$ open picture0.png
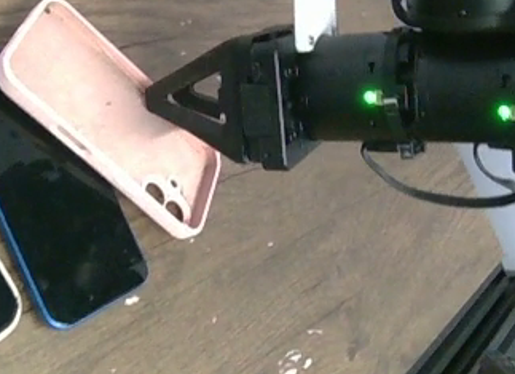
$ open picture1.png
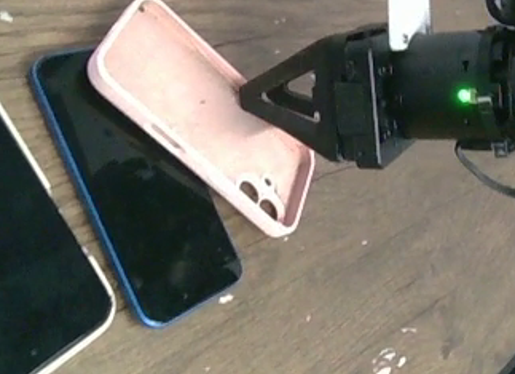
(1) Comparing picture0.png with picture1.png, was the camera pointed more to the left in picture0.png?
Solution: no
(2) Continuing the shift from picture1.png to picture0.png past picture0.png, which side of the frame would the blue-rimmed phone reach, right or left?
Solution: left
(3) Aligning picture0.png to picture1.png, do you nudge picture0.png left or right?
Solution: right
